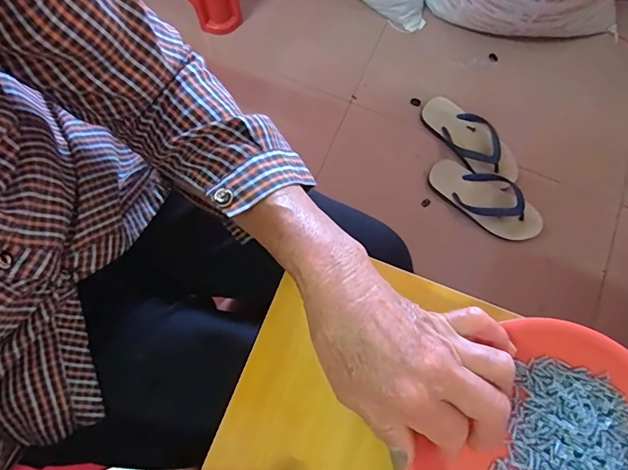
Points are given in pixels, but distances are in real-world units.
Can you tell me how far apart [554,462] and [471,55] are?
0.88 m

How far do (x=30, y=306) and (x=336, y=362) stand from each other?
0.23 meters

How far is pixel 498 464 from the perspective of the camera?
0.31 metres

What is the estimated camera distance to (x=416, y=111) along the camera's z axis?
94.0 cm

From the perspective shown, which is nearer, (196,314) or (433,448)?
(433,448)

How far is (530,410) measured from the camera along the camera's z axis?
317 mm

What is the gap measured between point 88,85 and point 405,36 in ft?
2.81

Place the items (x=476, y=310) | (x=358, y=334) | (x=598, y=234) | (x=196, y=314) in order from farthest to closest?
(x=598, y=234) → (x=196, y=314) → (x=476, y=310) → (x=358, y=334)

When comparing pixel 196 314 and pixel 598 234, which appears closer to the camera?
pixel 196 314

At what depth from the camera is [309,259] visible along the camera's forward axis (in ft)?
0.89

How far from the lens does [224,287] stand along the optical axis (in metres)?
0.49

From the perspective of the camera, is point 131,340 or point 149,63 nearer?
point 149,63

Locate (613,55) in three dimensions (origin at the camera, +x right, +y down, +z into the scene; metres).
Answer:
(0.652, -0.390, 0.960)

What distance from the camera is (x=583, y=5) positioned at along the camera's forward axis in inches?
32.50

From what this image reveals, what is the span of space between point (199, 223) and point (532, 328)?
33.5cm

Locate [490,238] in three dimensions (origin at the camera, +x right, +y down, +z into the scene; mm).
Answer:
(349, 8, 877)

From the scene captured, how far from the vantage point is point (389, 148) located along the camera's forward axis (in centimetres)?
93.2

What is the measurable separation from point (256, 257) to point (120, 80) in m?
0.25

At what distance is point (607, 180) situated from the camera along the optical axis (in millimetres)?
916

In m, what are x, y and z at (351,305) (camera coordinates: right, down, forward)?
(0.022, 0.042, 0.264)

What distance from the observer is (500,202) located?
85.4cm

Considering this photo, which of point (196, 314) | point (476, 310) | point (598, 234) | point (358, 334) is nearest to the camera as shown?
point (358, 334)

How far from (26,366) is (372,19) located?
92.2cm
